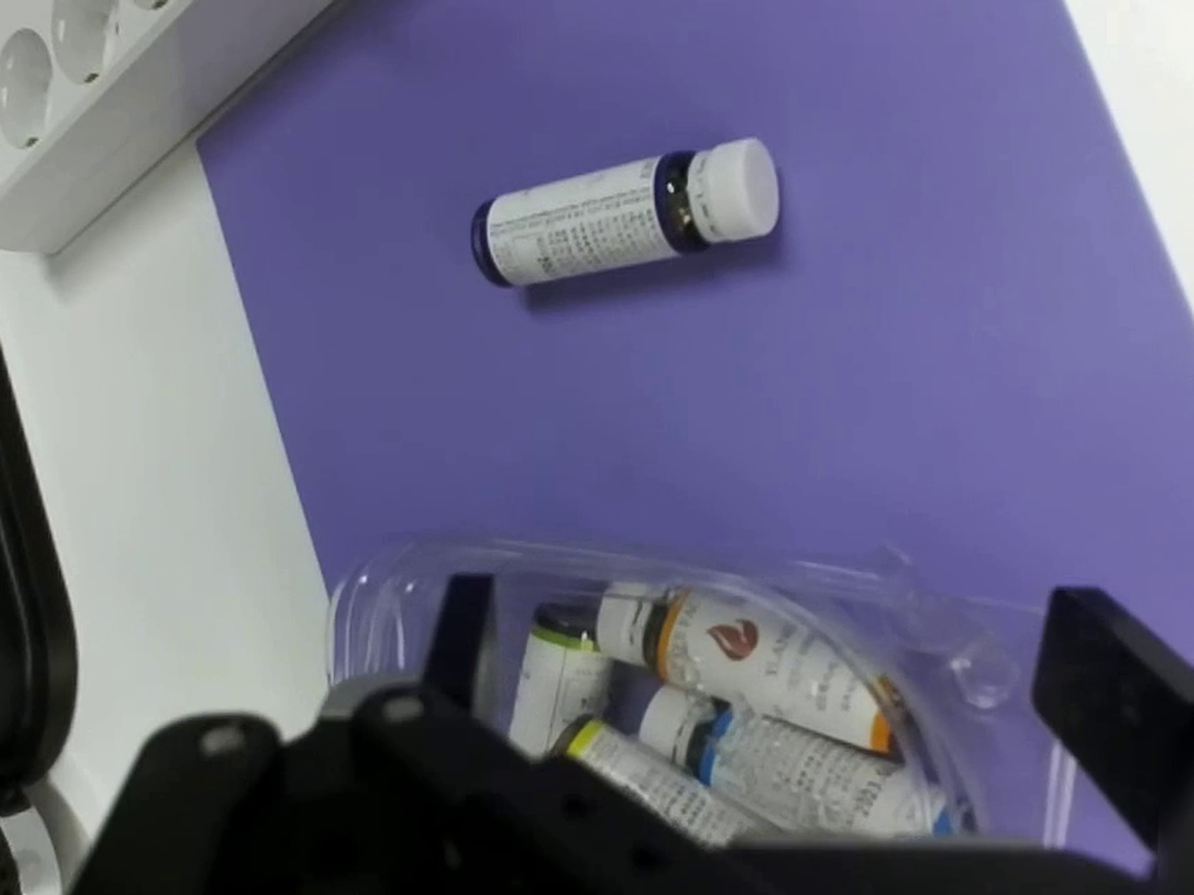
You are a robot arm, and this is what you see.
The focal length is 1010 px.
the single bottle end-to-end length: 81 mm
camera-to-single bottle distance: 241 mm
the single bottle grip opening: 24 mm
